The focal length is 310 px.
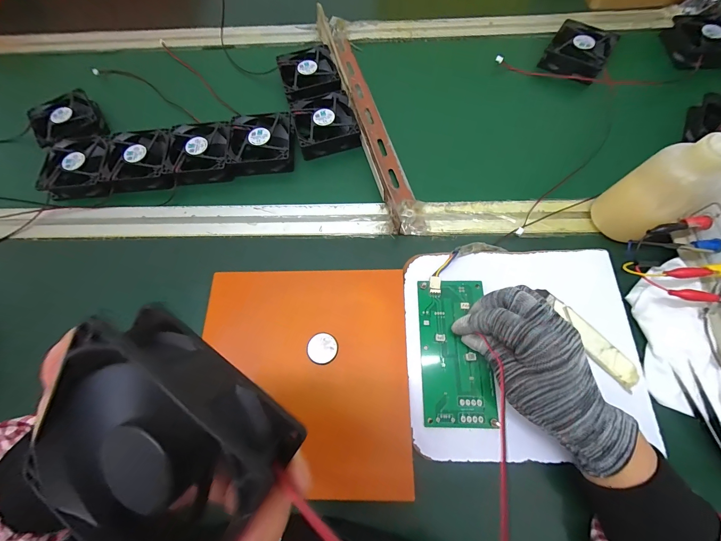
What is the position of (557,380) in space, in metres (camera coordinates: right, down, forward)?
(0.142, 0.080, 0.220)

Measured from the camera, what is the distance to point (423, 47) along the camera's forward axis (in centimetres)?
48.0

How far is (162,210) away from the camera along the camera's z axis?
0.387m

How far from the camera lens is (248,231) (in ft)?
1.215

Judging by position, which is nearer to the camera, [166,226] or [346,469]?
[346,469]

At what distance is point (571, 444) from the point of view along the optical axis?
0.749ft

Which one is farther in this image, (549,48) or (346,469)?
(549,48)

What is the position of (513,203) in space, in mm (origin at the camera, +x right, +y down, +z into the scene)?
(181, -79, 364)

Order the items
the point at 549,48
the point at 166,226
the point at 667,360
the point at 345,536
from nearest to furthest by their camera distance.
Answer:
the point at 345,536 < the point at 667,360 < the point at 166,226 < the point at 549,48

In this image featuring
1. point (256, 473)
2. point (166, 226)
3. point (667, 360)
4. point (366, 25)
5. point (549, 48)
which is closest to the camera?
point (256, 473)

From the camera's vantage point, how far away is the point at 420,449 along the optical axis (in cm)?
26.6

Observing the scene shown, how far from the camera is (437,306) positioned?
0.307 m

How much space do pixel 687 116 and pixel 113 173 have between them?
756 millimetres

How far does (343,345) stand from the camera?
11.59 inches

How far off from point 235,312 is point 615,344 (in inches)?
14.39

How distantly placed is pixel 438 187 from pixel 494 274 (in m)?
0.251

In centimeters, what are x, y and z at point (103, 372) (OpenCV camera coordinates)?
(-8.7, 3.5, 10.4)

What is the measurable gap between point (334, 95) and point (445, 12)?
1.221ft

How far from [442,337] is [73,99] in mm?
574

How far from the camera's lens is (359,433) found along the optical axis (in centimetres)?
26.6

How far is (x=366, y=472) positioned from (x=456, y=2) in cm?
76.6

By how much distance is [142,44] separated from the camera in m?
0.533

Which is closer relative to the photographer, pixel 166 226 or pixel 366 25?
pixel 166 226
